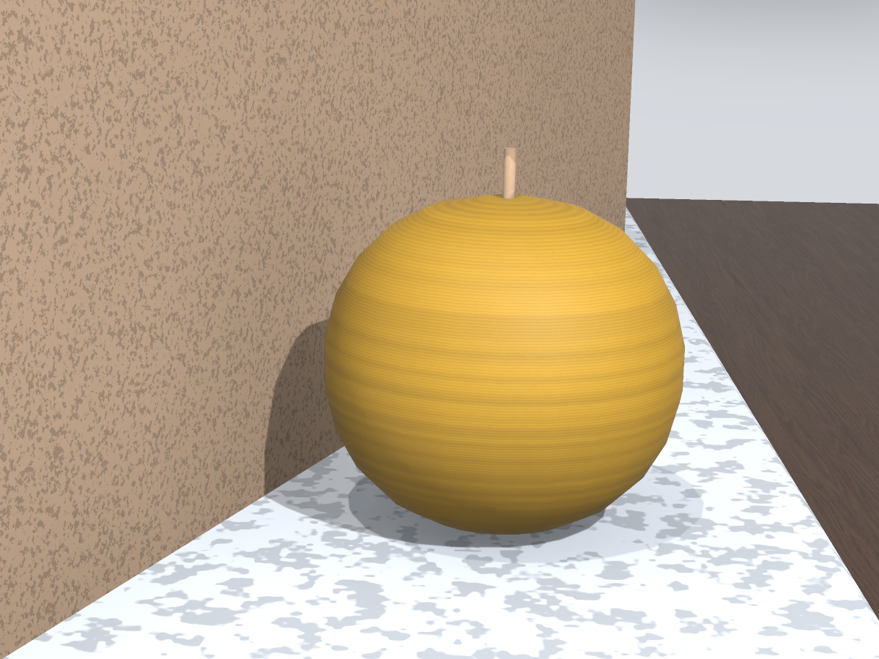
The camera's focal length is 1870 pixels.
Input: For this image, is point x=676, y=272 less than 900 centimetres away from the camera?
Output: Yes
Input: Figure out whether point x=685, y=602 or point x=389, y=219 is nearer the camera.
Output: Point x=685, y=602
Input: Need to know the nearer one: point x=502, y=77 or point x=753, y=455.
Output: Point x=753, y=455
Input: the depth at point x=105, y=135?
Output: 33.0 centimetres
Input: Range to point x=400, y=406?
Output: 35.7 centimetres
